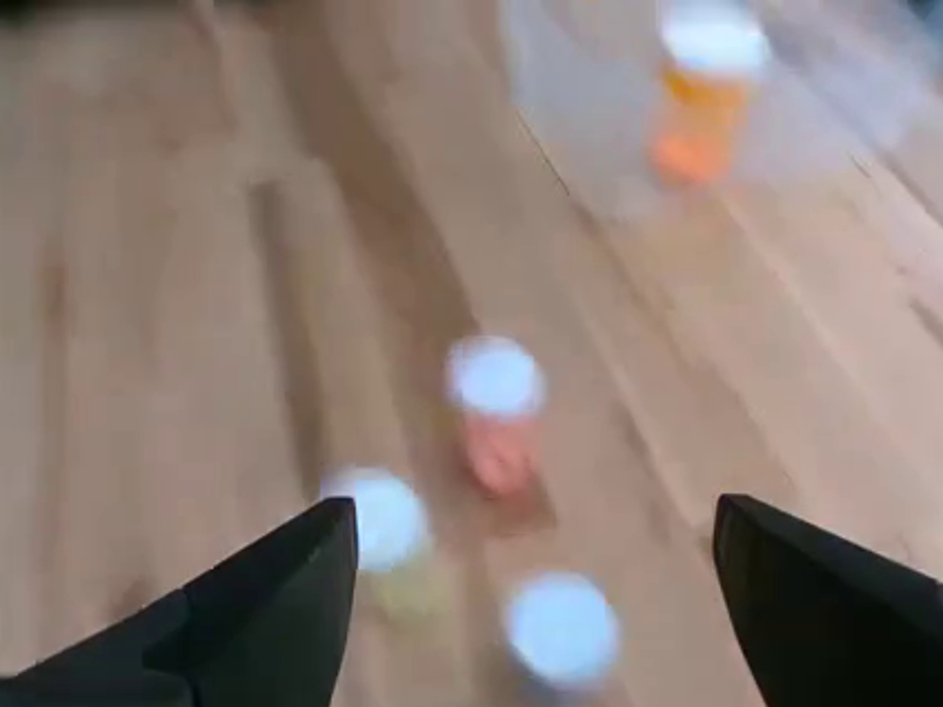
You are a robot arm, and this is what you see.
> Holding the orange bottle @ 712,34 in place, does the gripper have to shift left to align with it horizontally? Yes or no?
no
> to bring the white cap @ 563,630 to the orange bottle, closer to camera or farther from camera?
farther
> If the robot picked up the white cap @ 563,630, which horizontal direction would it need to carry it to reach the orange bottle?
right
> The white cap @ 563,630 won't move. To reach it, does the orange bottle go up or down in the image?
down
